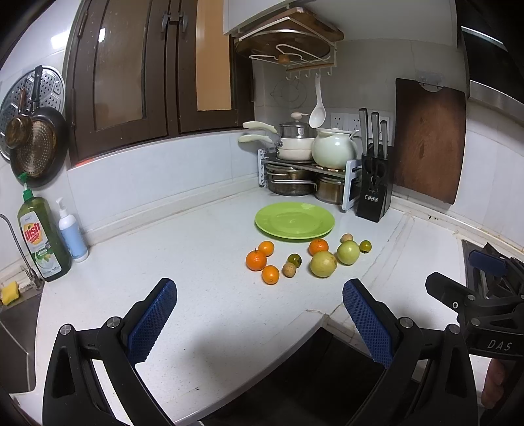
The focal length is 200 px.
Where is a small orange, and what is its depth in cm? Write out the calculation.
Position in the image: (255, 259)
Edge pixels: (248, 267), (263, 253)
Apparent size = √((263 − 248)² + (267 − 253)²) = 21 px
True size ≈ 4.1 cm
Distance = focal length × true size / apparent size = 200 × 4.1 / 21 = 39.0 cm
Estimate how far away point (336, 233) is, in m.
0.51
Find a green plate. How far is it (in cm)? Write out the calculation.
Position in the image: (291, 221)
Edge pixels: (254, 220), (334, 220)
Apparent size = 334 − 254 = 80 px
True size ≈ 21.9 cm
Distance = focal length × true size / apparent size = 200 × 21.9 / 80 = 54.8 cm
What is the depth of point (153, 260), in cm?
41.9
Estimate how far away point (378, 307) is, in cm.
7.5
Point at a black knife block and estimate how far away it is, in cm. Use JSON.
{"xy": [377, 170], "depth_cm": 48.0}
